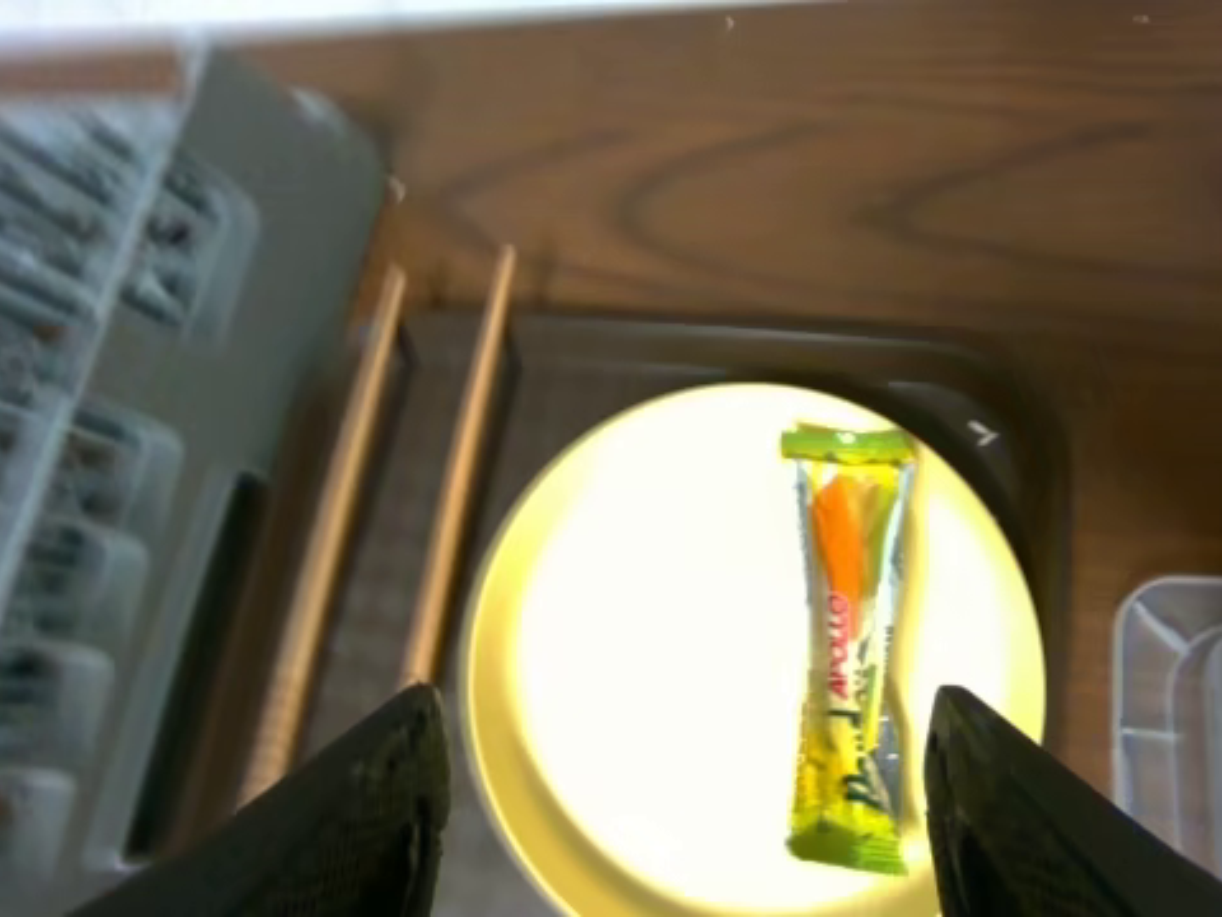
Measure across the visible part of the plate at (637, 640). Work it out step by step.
True span ≈ 18.7 cm
Edge pixels: (464, 649), (1039, 649)
Apparent span = 1039 - 464 = 575 px
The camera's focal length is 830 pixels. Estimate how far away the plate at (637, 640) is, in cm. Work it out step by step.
Depth = focal length · true span / apparent span = 830 · 18.7 / 575 = 27.0 cm
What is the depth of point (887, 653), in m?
0.254
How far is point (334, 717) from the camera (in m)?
0.310
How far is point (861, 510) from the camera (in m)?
0.263
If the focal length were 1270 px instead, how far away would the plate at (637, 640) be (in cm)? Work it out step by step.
Depth = focal length · true span / apparent span = 1270 · 18.7 / 575 = 41.3 cm
